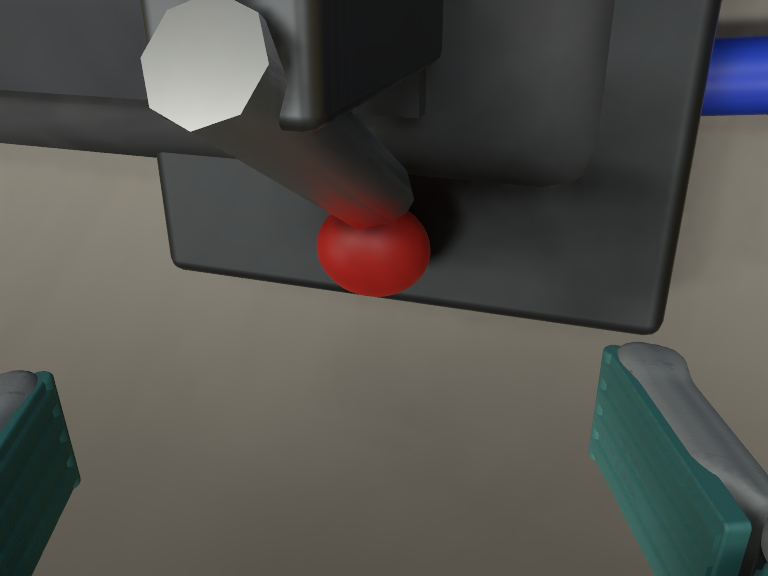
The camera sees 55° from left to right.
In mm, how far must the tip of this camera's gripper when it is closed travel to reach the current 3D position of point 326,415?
108

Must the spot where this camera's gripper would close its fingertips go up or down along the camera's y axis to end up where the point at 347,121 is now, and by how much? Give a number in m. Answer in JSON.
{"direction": "up", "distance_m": 0.050}

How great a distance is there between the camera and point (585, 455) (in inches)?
8.45

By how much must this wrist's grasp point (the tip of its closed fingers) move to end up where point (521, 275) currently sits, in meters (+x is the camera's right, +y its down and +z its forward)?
(0.041, -0.025, 0.036)

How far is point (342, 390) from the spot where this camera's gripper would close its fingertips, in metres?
0.100

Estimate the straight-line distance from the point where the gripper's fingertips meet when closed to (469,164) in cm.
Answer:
6.2

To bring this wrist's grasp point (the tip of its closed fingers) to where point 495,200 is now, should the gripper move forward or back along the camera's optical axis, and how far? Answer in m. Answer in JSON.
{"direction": "forward", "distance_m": 0.031}

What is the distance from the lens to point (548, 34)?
0.142 m

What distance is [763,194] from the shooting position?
0.170 metres

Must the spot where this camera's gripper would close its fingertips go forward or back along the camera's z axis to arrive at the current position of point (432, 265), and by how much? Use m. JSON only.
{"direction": "forward", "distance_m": 0.042}

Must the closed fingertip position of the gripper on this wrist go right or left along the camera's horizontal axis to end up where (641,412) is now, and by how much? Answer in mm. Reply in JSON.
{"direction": "right", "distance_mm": 50}

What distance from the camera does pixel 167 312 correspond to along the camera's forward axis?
243 mm

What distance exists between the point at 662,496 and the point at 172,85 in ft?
0.294

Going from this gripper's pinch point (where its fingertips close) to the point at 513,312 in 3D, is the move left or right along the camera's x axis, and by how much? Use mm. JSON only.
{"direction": "right", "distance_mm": 40}

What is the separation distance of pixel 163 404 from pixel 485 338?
12.3cm

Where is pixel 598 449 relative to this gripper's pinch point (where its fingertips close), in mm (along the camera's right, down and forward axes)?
(48, 7, 0)

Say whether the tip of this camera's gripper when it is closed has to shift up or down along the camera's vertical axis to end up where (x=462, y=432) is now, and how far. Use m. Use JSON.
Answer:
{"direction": "down", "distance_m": 0.022}

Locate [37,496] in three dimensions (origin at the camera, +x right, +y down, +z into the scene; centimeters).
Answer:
(-5.6, 3.4, 11.8)

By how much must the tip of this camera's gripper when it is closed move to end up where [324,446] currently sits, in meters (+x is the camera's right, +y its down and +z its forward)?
(-0.011, 0.031, 0.111)
